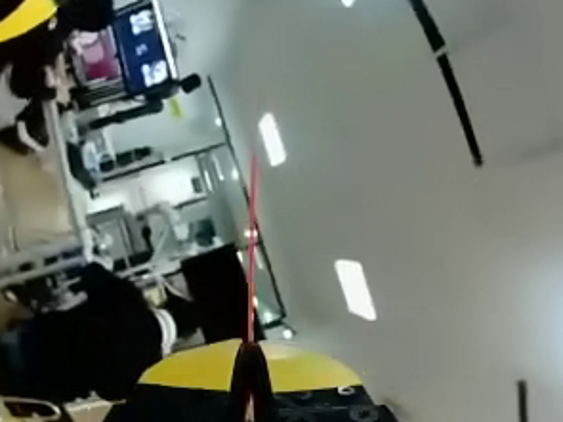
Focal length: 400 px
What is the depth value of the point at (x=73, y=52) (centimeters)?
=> 211.4cm
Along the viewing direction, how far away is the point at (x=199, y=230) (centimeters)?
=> 615.4cm
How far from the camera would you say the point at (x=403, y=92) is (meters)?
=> 2.252m
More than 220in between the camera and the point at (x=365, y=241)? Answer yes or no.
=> no
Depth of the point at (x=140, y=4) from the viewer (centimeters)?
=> 221.4cm
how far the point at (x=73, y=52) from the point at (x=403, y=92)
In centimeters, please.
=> 204.7cm
